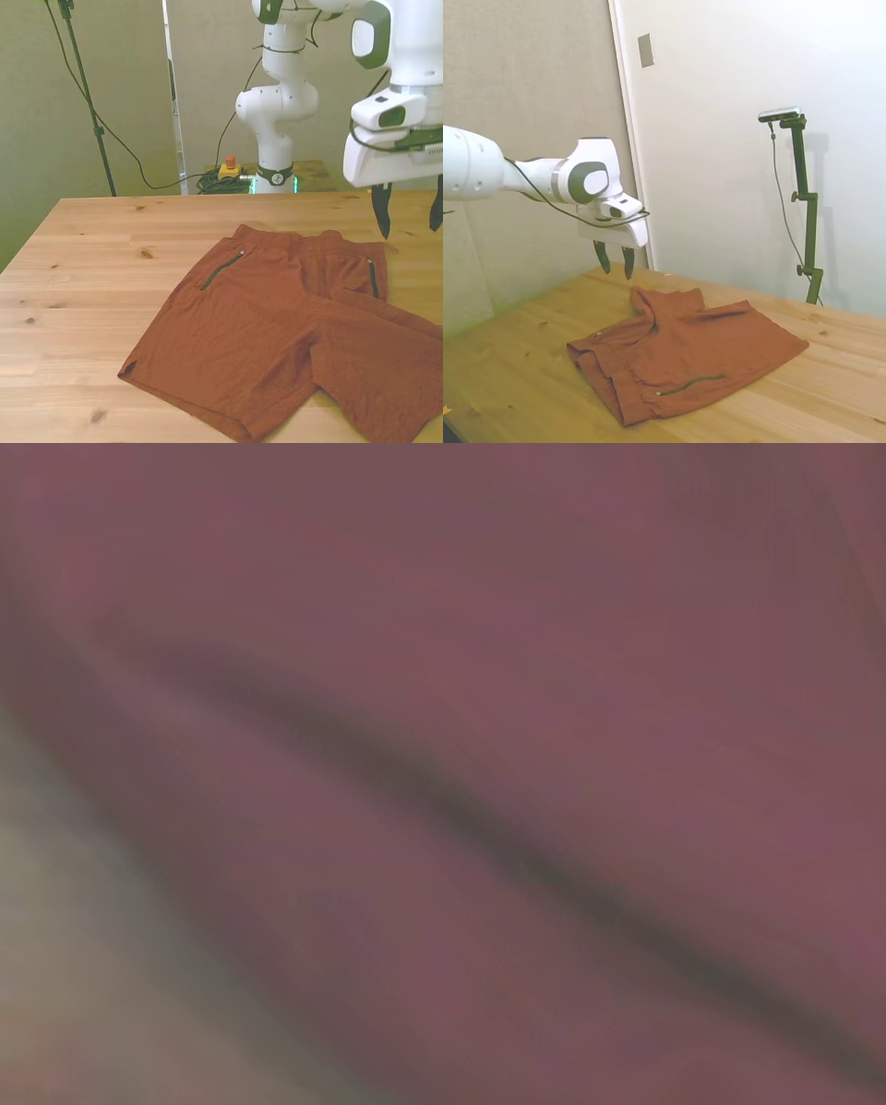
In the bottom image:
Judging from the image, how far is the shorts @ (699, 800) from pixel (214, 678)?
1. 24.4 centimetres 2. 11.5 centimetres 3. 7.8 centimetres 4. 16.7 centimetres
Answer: 3
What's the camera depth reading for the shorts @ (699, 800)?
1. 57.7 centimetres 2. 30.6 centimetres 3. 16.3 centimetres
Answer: 2
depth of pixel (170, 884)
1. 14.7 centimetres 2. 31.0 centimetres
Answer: 2
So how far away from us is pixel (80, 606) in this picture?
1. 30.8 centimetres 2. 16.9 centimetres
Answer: 1
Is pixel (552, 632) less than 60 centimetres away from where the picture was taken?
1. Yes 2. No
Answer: 1
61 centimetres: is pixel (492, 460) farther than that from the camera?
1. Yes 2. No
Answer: 2
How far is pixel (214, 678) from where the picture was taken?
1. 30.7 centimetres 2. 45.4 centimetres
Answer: 1
